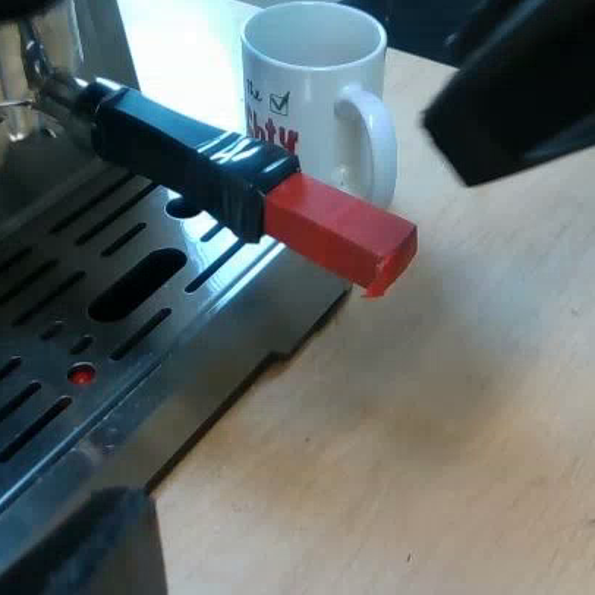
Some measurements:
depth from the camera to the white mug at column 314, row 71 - 467 mm
